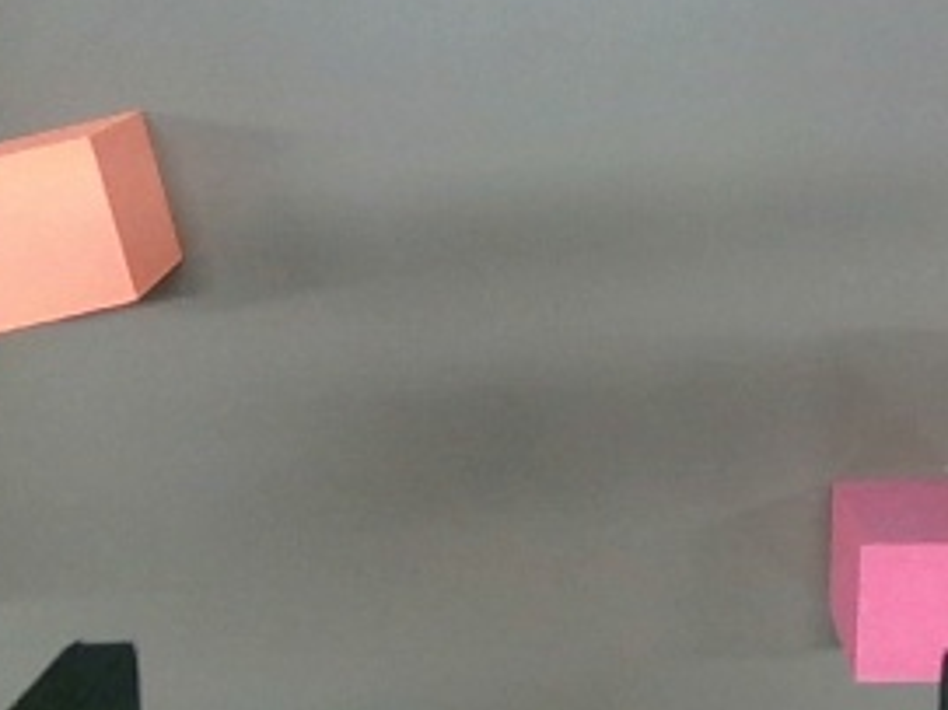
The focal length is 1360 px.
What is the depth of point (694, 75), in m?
0.538
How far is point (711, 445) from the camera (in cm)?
56.9
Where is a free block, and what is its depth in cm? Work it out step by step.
Location: (918, 547)
Edges: (920, 480), (920, 680)
Size in pixels = 680 - 480 = 200 px
True size ≈ 7.9 cm
Distance from the camera = focal length · true size / size in pixels = 1360 · 7.9 / 200 = 53.7 cm
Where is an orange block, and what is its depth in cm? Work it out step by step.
Location: (54, 215)
Edges: (35, 137), (79, 314)
Size in pixels = √((79 - 35)² + (314 - 137)²) = 182 px
True size ≈ 6.5 cm
Distance from the camera = focal length · true size / size in pixels = 1360 · 6.5 / 182 = 48.6 cm
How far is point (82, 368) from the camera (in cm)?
55.2
